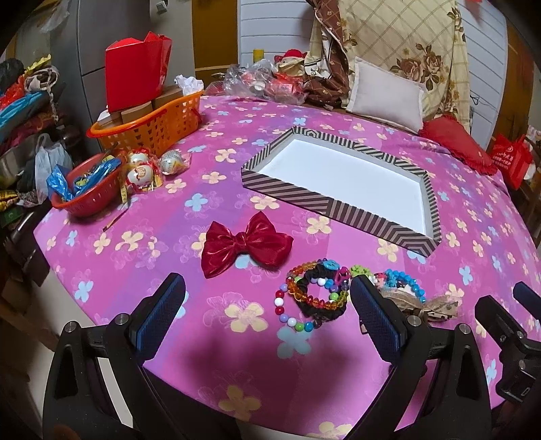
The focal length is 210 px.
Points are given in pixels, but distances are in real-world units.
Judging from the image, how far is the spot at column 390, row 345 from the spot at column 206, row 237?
About 23.3 cm
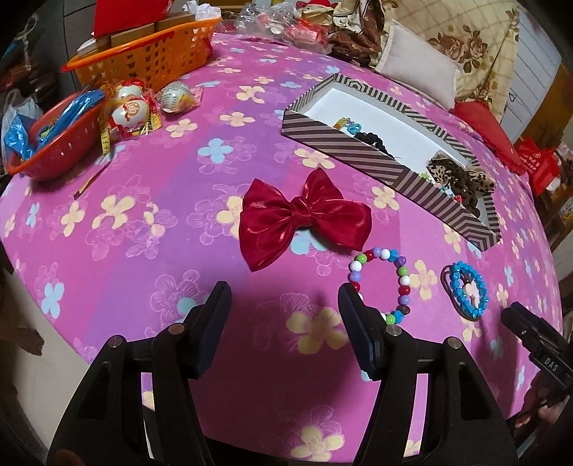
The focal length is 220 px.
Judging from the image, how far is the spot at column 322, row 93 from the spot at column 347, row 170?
About 18.0 cm
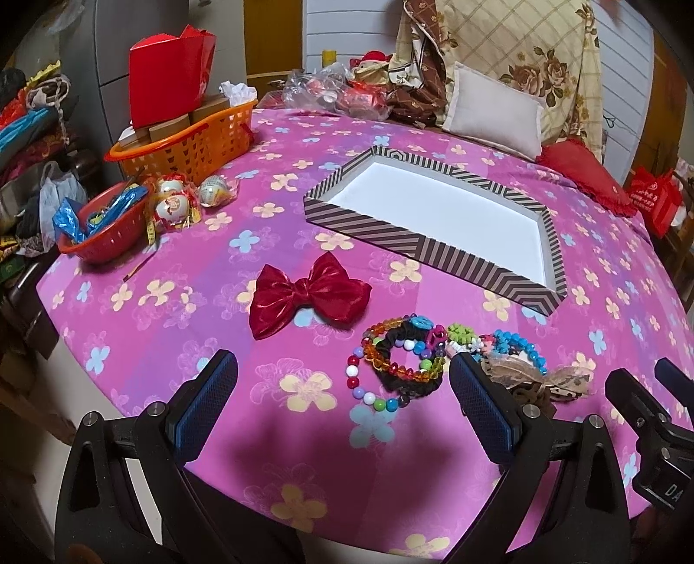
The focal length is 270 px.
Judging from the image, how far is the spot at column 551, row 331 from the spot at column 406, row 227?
About 22.1 cm
